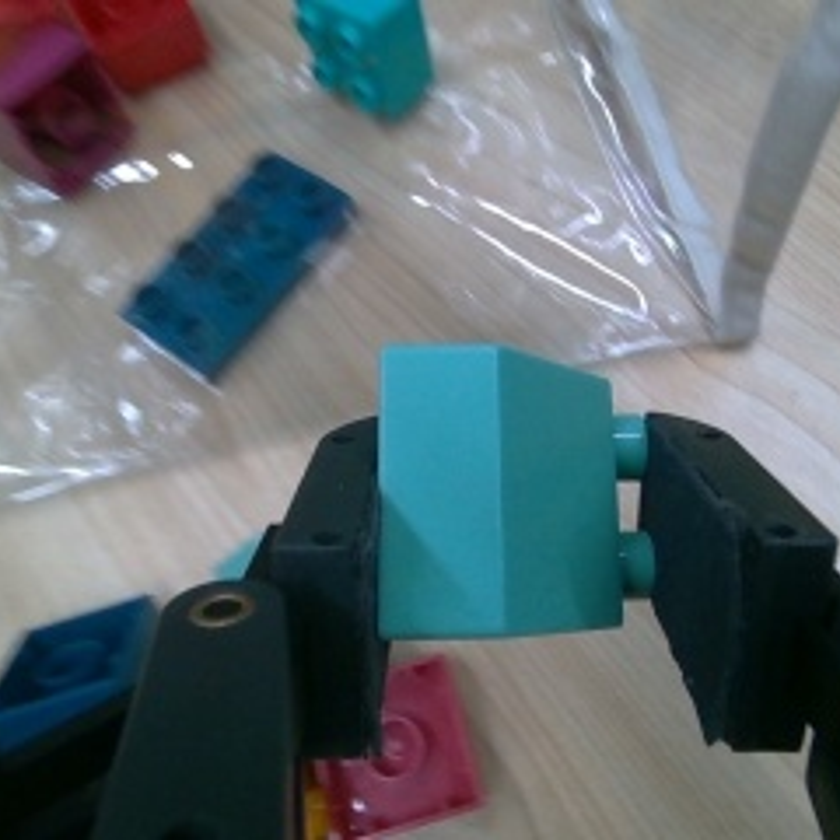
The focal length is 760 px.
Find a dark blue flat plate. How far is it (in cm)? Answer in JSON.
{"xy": [239, 264], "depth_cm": 20.3}
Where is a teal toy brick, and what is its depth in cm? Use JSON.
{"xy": [498, 488], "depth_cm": 8.4}
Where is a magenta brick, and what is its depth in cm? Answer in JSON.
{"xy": [57, 113], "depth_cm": 20.8}
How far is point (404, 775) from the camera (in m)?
0.157
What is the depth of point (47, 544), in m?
0.192
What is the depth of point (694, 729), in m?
0.167
